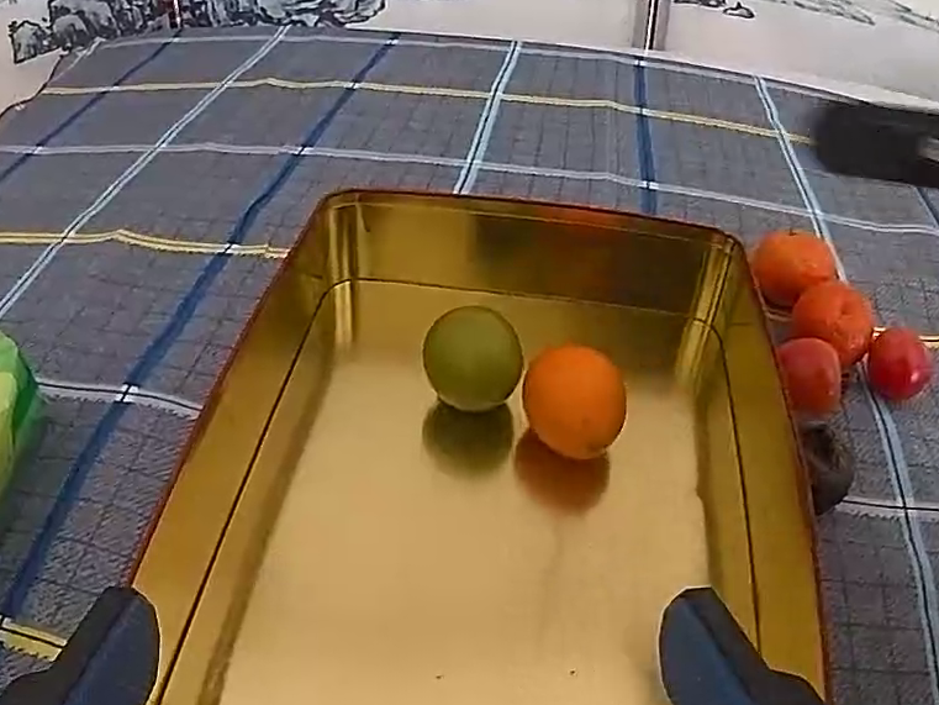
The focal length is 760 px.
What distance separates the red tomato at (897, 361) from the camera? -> Approx. 0.271 metres.
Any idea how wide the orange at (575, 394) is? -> Approx. 0.036 metres.
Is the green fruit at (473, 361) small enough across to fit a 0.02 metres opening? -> No.
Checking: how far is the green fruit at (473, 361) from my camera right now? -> Approx. 0.261 metres.
